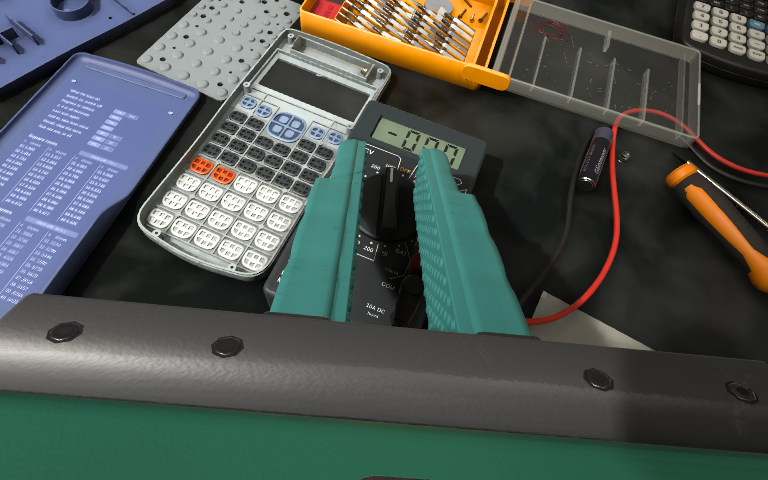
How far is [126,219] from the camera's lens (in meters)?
0.231

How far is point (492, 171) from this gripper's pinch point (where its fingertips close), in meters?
0.085

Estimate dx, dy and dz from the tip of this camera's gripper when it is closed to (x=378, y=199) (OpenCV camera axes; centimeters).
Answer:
(-0.5, 1.2, 1.3)

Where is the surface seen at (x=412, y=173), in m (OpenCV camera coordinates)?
(0.014, -0.033, 0.231)

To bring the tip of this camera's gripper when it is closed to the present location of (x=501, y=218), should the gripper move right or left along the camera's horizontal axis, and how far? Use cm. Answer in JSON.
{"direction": "right", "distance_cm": 6.0}

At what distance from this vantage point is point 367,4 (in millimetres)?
305

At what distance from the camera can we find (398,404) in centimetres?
6.6

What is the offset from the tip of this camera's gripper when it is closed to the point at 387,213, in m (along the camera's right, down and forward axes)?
(-0.001, 0.019, 0.002)

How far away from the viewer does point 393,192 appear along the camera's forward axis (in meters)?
0.213

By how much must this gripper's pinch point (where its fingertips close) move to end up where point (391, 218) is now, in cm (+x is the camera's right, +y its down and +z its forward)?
(0.0, 2.1, 0.1)

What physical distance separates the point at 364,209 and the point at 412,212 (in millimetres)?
22

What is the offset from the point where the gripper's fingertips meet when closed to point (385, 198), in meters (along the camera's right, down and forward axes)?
(-0.002, 0.012, 0.005)

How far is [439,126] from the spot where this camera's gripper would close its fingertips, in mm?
56

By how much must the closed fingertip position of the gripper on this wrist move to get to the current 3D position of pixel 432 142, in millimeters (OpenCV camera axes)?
(22, -20, 37)

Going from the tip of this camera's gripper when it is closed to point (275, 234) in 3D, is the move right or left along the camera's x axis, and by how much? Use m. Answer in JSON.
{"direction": "left", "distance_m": 0.056}

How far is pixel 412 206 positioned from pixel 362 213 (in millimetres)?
24

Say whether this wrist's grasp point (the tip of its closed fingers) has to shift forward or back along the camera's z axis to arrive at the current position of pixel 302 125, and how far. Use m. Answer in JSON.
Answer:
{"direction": "forward", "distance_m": 0.058}

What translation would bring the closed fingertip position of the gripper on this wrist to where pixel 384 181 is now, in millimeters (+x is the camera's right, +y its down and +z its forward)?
(-3, 4, 11)

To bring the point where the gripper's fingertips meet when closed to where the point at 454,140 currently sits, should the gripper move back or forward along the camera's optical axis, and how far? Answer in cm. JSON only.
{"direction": "forward", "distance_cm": 3.7}

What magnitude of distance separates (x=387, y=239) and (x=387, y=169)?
0.034 m
